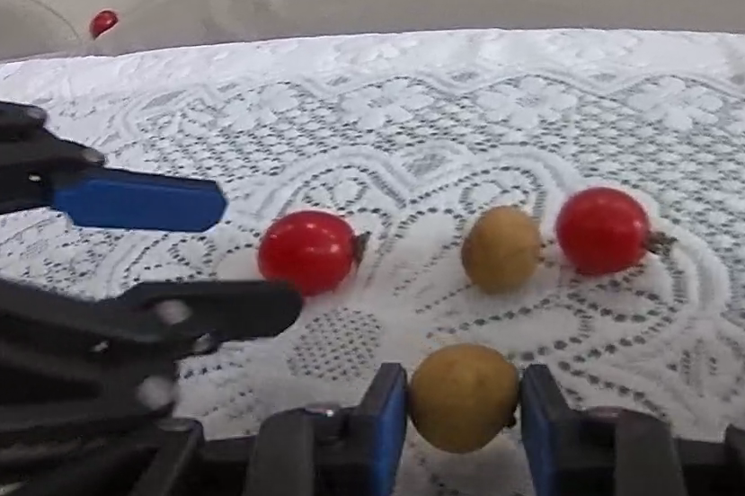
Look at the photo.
Edge to edge, the small tan-brown fruit located at (x=501, y=250) spans 25 millimeters.
Going straight from the small tan-brown fruit located at (x=501, y=250) to the yellow fruit located at (x=462, y=387) covers 80 millimeters.
In terms of distance to the camera, between the small tan-brown fruit located at (x=501, y=250) and the yellow fruit located at (x=462, y=387) the larger belongs to the small tan-brown fruit.
